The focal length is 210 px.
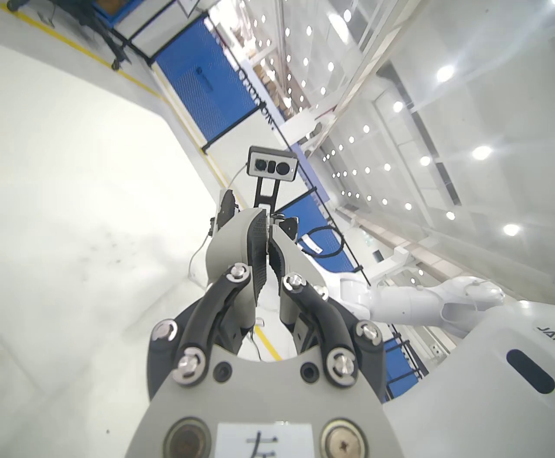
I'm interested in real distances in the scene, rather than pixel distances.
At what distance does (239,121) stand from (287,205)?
4.559 ft

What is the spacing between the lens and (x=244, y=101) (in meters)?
2.824

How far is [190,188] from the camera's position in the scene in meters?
0.595

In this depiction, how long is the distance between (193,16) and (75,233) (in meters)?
3.583

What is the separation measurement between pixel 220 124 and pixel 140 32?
1312mm

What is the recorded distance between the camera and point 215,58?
8.807ft

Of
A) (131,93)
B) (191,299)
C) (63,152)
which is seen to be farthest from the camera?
(131,93)

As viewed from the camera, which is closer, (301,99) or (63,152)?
(63,152)

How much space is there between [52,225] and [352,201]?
8081 millimetres

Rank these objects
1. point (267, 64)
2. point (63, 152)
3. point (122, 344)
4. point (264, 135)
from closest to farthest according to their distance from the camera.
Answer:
1. point (122, 344)
2. point (63, 152)
3. point (264, 135)
4. point (267, 64)

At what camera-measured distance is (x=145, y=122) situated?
0.535 meters

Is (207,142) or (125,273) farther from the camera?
(207,142)

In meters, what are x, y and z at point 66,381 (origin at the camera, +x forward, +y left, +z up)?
(0.170, 0.186, -0.140)

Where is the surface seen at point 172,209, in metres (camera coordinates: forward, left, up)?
(0.465, 0.218, 0.044)

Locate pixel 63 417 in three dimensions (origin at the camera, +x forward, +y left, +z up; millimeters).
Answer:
(155, 178, -163)

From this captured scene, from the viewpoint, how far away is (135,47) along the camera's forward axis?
8.034ft

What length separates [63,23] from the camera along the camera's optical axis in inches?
56.43

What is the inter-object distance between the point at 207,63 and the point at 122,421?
3571 millimetres

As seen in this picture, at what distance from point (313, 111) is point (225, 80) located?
12.413 ft

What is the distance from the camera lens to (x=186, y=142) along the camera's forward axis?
2646mm

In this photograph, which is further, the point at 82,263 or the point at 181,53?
the point at 181,53

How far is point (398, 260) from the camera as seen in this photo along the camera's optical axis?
580.3 cm

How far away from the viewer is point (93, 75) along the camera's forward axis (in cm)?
152.0
